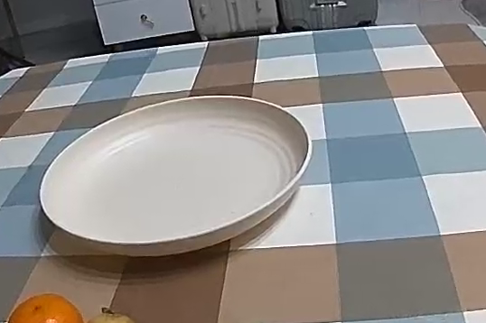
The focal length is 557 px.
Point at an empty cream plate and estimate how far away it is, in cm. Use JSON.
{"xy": [175, 173], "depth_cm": 43.0}
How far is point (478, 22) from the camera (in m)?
1.92
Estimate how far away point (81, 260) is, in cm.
36.7
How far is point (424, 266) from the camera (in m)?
0.29
